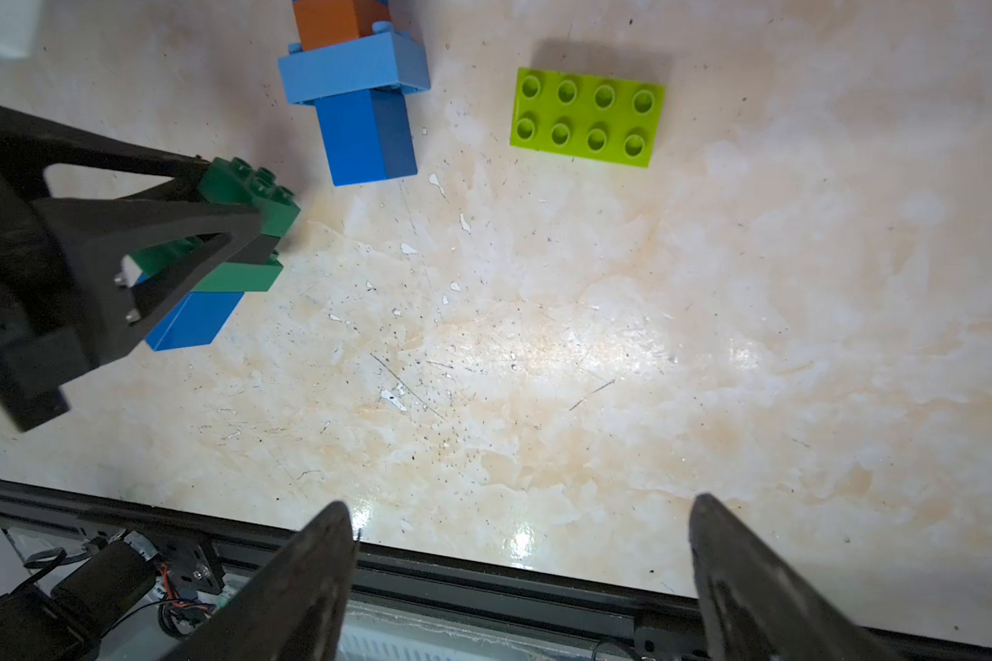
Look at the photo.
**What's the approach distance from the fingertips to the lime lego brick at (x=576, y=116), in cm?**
12.7 centimetres or so.

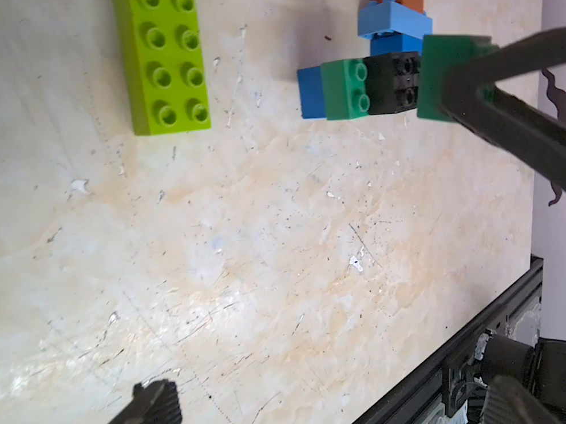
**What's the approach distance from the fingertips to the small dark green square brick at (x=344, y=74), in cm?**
15.5 centimetres or so.

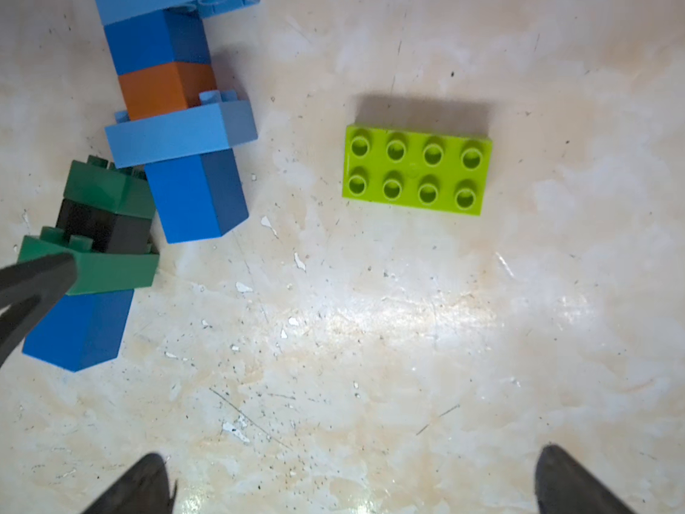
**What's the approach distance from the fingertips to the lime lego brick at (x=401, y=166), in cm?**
11.6 centimetres or so.

